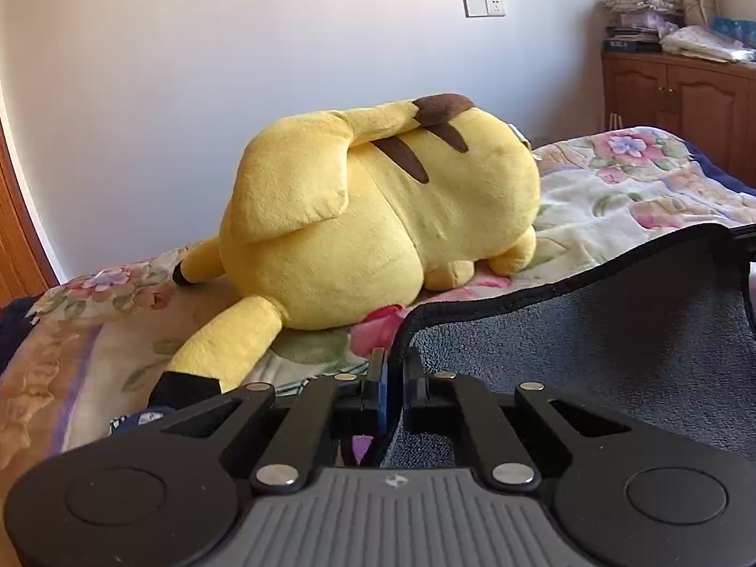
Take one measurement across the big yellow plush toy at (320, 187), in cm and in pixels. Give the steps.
True span ≈ 22.2 cm
Edges: (292, 116), (370, 311)
Span in pixels = √((370 - 292)² + (311 - 116)²) = 210 px
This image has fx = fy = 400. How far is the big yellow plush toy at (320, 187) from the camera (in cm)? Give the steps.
Distance = focal length × true span / span in pixels = 400 × 22.2 / 210 = 42.3 cm
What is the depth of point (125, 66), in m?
1.023
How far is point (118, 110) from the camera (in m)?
1.082
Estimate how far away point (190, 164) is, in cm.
126.4
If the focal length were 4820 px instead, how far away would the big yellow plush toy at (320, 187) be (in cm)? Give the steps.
Distance = focal length × true span / span in pixels = 4820 × 22.2 / 210 = 509.5 cm
